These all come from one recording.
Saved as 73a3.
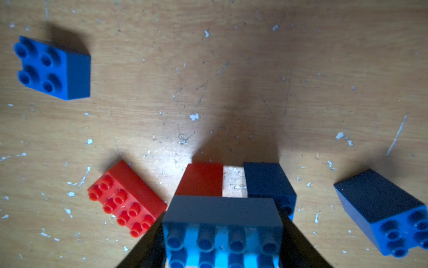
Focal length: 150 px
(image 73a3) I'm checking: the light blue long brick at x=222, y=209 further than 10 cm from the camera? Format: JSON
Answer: {"answer": false}
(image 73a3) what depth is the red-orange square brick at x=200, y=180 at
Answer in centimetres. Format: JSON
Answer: {"answer_cm": 11.2}
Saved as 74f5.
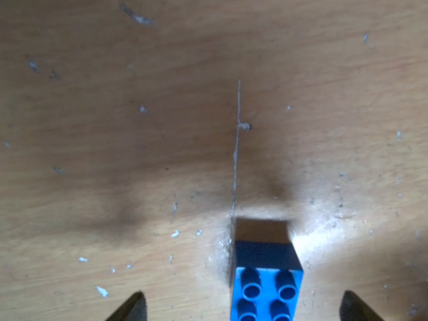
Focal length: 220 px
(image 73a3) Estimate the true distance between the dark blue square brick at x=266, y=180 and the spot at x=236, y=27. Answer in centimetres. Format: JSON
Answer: {"answer_cm": 10.1}
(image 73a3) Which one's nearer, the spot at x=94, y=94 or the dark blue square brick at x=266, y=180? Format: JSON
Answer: {"answer": "dark blue square brick at x=266, y=180"}
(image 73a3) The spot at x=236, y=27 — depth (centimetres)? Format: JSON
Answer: {"answer_cm": 10.3}
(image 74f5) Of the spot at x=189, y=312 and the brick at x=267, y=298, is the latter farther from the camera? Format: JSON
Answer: {"answer": false}
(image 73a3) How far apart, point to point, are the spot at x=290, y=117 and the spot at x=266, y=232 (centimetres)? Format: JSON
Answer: {"answer_cm": 8.1}
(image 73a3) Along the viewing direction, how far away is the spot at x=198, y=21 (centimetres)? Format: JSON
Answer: {"answer_cm": 10.3}
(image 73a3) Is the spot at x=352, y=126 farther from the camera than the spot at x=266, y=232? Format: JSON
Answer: {"answer": true}
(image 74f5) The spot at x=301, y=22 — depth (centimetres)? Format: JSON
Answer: {"answer_cm": 8.5}
